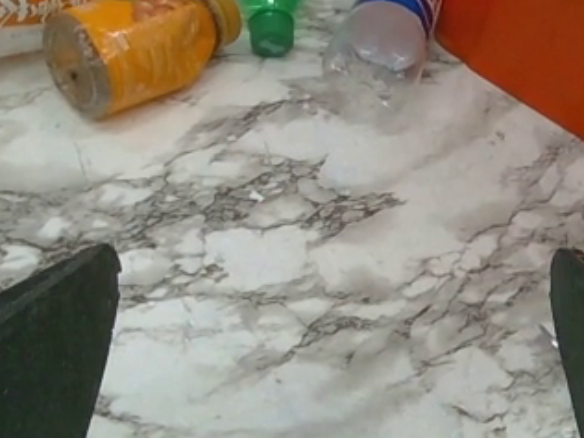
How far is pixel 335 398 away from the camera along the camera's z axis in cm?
36.7

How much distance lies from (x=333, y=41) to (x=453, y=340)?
211mm

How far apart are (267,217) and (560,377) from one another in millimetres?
189

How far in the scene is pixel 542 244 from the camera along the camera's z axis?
44.7 centimetres

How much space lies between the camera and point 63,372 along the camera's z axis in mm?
128

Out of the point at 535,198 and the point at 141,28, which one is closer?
the point at 141,28

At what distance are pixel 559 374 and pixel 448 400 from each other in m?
0.07

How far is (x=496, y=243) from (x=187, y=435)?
215mm

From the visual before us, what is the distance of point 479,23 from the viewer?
509 mm

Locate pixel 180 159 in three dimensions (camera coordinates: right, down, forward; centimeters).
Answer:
(-6.6, -3.6, 44.3)

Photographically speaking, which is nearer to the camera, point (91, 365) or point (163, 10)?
point (91, 365)

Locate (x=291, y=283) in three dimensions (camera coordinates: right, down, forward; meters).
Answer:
(0.000, 0.035, 0.404)

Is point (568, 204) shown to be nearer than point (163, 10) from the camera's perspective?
No

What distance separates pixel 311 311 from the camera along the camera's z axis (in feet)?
1.30

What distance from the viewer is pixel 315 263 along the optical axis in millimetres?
414

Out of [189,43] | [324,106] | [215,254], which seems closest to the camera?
[215,254]

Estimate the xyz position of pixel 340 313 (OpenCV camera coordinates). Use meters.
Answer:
(0.027, 0.051, 0.397)

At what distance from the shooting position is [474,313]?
0.41 m

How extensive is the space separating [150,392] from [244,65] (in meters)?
0.24

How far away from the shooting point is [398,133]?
0.49 m

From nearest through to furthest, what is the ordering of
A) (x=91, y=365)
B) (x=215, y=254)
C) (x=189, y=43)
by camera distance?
(x=91, y=365) < (x=215, y=254) < (x=189, y=43)

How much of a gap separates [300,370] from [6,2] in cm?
25.7

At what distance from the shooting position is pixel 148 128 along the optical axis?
0.45 metres
